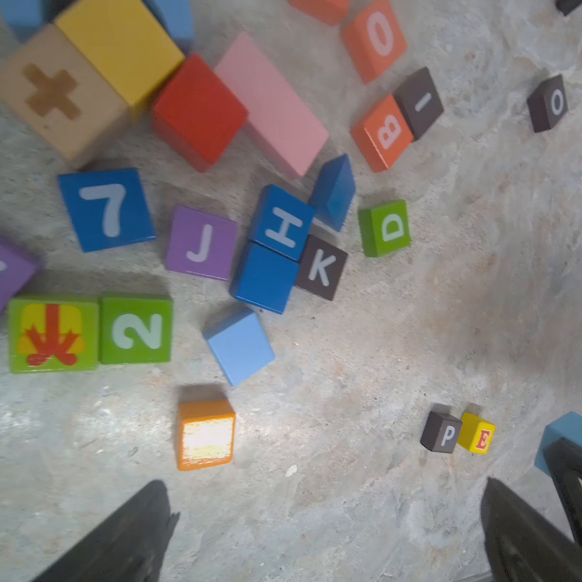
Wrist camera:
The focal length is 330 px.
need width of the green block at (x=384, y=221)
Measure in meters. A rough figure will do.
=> roughly 0.03 m
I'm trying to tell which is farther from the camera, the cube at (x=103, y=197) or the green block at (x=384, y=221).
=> the green block
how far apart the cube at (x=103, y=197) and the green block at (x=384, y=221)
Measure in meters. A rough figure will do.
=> roughly 0.15 m
